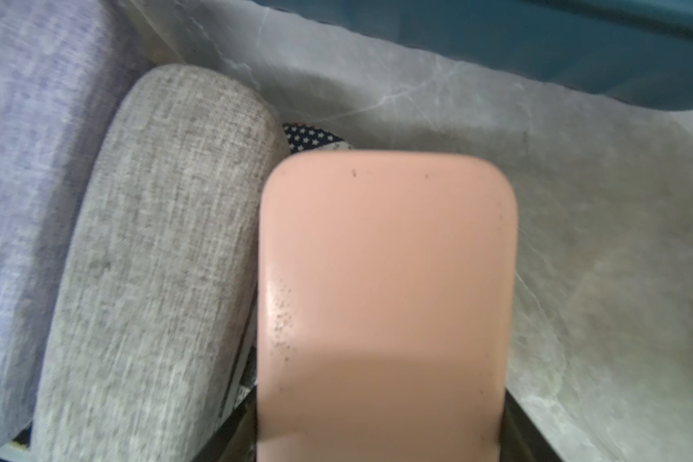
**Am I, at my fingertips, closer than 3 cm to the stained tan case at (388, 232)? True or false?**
false

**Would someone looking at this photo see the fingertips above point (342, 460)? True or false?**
true

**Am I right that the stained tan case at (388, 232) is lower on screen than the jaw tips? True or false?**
false

